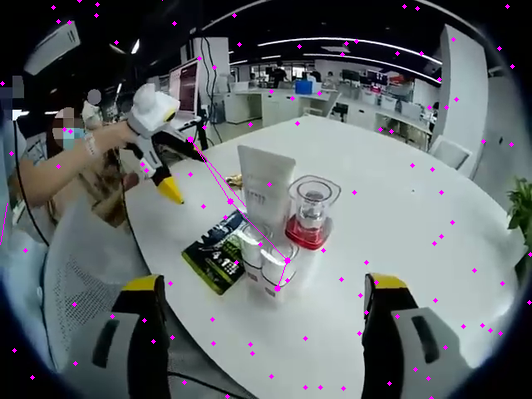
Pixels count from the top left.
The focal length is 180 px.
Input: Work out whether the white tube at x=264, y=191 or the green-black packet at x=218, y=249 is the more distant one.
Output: The green-black packet.
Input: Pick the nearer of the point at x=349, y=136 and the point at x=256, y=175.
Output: The point at x=256, y=175.
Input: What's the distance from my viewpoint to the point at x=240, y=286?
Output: Roughly 23 cm.
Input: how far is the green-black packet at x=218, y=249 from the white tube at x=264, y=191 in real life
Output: Roughly 17 cm.
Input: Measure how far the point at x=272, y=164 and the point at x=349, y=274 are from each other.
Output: Roughly 21 cm.
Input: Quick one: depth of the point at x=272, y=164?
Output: Roughly 14 cm.
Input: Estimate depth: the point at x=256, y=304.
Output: Roughly 21 cm.
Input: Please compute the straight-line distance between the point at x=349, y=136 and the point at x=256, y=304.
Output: Roughly 80 cm.
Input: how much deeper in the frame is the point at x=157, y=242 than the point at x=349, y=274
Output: Roughly 6 cm.
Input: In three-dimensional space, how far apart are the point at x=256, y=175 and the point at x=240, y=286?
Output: Roughly 17 cm.
